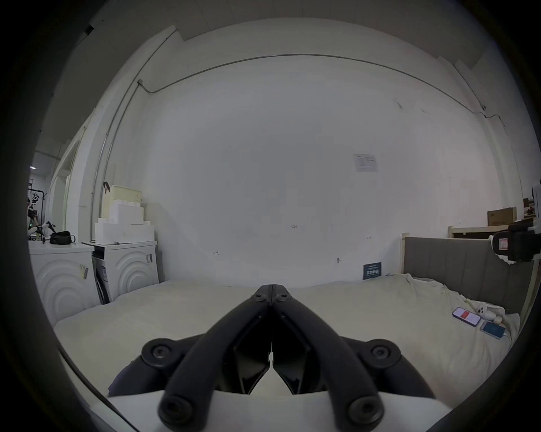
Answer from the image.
The distance between the camera and the spot at column 240, row 330 comes out to 0.06 m.
For the spot at column 136, row 163 versus the spot at column 271, row 260, closer to the camera is the spot at column 271, row 260.
The camera is separated from the spot at column 383, row 303 by 0.62 m.
Measured from the camera, the spot at column 200, row 152 is 1.35 m away.
The camera depth at the spot at column 177, row 174 is 1.37 m.
From the look of it, the spot at column 361, row 289 is 0.88 m from the camera.
